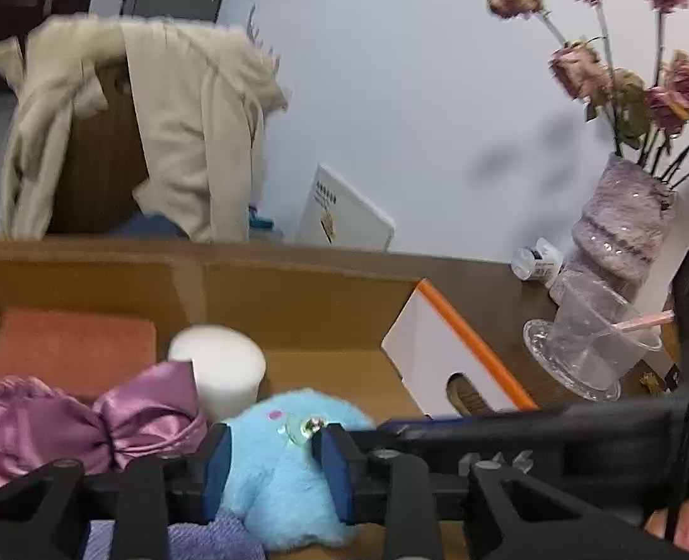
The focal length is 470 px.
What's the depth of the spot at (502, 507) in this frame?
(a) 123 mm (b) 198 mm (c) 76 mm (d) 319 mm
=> c
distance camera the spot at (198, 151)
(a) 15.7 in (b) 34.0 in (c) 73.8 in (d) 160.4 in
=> b
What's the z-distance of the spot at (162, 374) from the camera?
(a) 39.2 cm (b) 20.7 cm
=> b
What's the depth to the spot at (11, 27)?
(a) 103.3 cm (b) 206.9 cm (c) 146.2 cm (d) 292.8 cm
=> d
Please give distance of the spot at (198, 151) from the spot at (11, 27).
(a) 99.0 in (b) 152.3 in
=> b
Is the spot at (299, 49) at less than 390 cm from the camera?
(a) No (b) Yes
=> b
